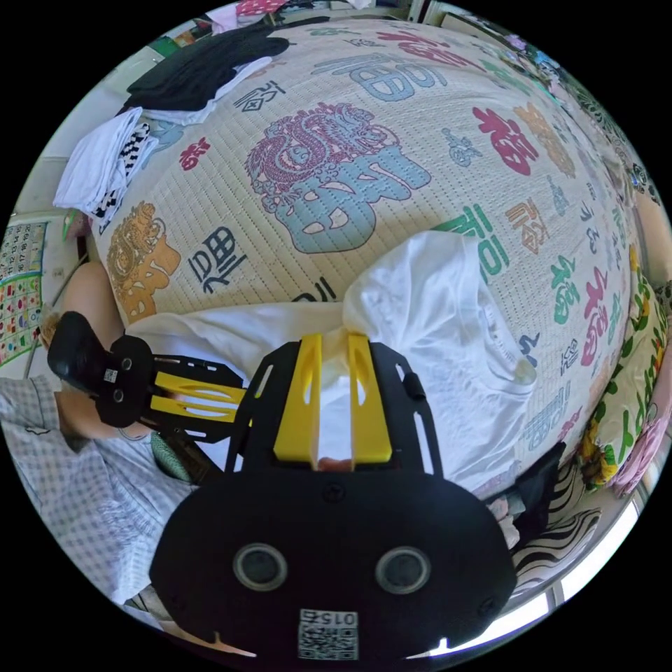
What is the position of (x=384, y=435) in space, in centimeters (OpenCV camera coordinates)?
(1.7, 3.4, 6.4)

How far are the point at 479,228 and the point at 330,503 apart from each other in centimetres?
25.3

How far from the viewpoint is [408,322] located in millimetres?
171

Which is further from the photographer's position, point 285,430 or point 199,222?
point 199,222

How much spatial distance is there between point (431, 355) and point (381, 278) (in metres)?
0.093

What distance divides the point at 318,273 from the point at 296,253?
0.030 meters

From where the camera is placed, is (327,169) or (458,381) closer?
(327,169)

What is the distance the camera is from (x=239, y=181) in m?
0.153

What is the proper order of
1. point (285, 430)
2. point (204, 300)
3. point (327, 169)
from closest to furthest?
point (285, 430), point (327, 169), point (204, 300)

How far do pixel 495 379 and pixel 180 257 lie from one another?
41.2cm

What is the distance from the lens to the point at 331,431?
0.724ft

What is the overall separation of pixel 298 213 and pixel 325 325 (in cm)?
11.2

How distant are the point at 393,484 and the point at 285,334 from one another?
0.169 m

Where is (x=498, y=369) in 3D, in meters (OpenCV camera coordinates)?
(0.199, 0.035, 0.192)

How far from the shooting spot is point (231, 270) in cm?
18.0

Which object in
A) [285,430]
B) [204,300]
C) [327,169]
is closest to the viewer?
[285,430]

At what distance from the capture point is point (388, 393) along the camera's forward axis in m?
0.079

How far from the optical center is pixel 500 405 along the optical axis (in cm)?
20.8

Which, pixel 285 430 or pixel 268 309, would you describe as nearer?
pixel 285 430

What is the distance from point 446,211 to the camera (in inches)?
6.15

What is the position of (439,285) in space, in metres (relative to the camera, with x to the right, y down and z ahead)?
(0.097, -0.052, 0.166)

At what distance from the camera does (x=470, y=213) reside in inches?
6.07

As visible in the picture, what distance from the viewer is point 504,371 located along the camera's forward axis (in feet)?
0.629
